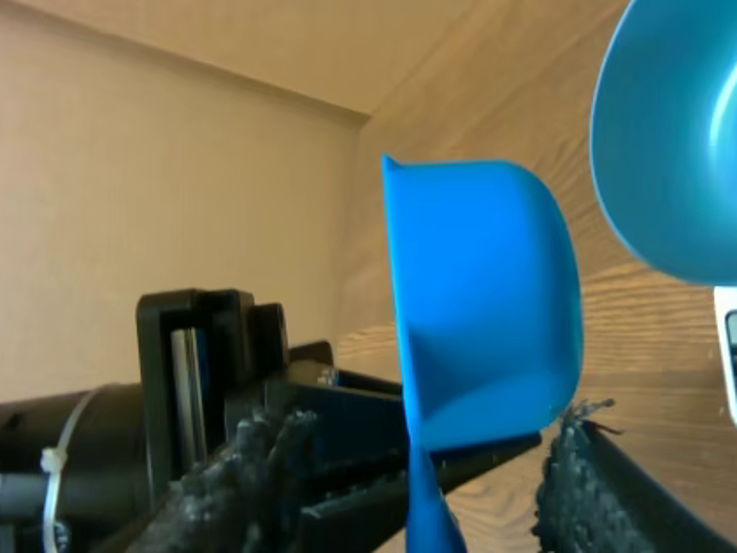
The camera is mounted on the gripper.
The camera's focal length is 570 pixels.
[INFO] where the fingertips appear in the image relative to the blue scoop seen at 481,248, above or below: below
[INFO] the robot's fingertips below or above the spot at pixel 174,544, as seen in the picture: above
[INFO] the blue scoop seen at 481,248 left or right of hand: right
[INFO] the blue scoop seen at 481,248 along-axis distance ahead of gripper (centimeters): 5
